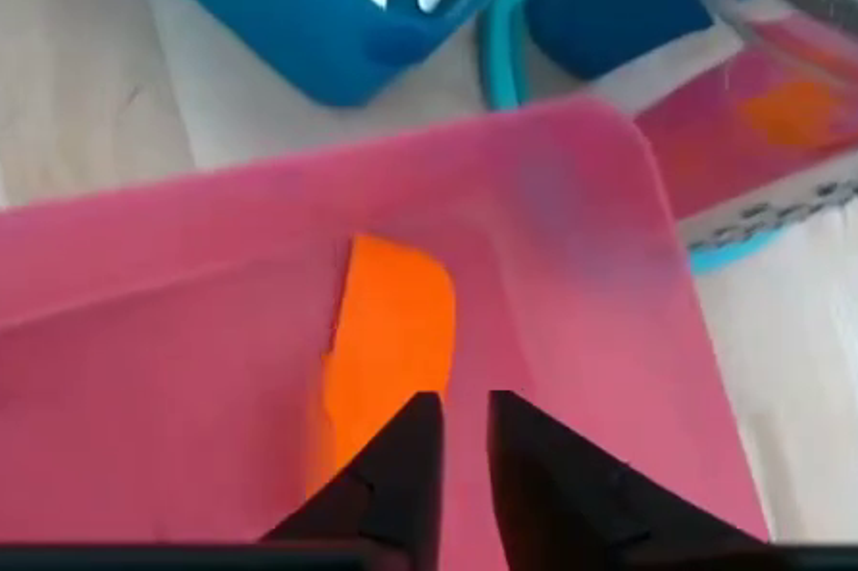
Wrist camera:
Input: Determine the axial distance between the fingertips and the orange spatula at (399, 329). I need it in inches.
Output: 3 inches
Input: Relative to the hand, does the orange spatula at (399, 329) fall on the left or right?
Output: left
